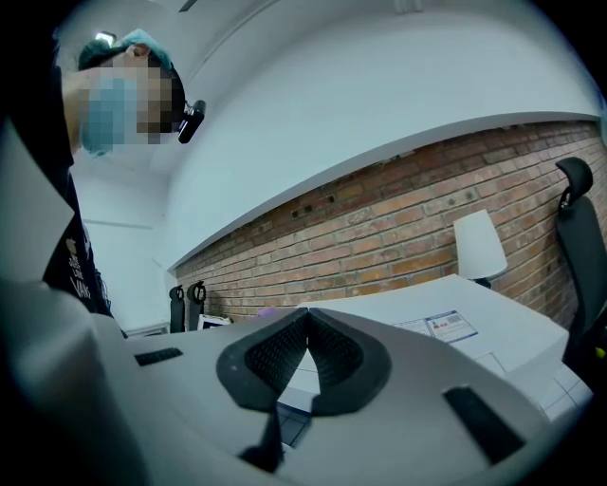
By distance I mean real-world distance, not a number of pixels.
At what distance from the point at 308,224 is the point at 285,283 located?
0.32 metres

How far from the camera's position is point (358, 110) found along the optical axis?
1.395 feet

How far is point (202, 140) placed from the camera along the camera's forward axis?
1.18 metres

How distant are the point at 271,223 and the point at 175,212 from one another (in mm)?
1584

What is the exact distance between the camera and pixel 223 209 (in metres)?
0.80

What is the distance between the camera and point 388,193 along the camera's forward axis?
1.645ft

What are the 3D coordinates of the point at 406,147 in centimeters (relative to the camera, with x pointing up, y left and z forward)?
(32.6, -36.1, 40.2)

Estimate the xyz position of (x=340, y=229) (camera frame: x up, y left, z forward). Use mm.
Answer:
(38, -147, 590)

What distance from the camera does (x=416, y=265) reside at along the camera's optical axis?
0.44 m

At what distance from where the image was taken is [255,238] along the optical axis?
834mm

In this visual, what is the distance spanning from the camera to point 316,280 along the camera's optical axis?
62.8 cm

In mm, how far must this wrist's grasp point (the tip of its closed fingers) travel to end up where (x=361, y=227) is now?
506

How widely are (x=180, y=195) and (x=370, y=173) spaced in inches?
77.07

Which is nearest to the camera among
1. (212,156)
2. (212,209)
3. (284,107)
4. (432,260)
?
(432,260)

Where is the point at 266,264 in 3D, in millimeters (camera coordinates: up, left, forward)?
(-146, 223, 783)

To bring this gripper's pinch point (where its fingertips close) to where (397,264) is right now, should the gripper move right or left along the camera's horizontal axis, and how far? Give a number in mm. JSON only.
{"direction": "right", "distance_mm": 346}

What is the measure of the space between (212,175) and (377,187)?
1.10 metres

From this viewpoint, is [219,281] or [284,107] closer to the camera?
[284,107]

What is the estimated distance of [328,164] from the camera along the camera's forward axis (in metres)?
0.48

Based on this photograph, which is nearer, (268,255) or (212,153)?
(268,255)

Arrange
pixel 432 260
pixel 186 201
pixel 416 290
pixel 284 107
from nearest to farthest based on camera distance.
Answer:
1. pixel 416 290
2. pixel 432 260
3. pixel 284 107
4. pixel 186 201

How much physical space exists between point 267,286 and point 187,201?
1244mm

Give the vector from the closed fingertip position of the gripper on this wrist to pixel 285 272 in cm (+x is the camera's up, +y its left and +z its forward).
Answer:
(-12.3, 9.9, 60.7)

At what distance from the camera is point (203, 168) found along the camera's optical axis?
3.419ft

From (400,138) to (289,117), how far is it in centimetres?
53.0

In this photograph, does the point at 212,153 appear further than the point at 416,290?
Yes

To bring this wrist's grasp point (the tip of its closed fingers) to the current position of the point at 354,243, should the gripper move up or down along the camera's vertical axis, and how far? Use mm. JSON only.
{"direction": "up", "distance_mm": 32}
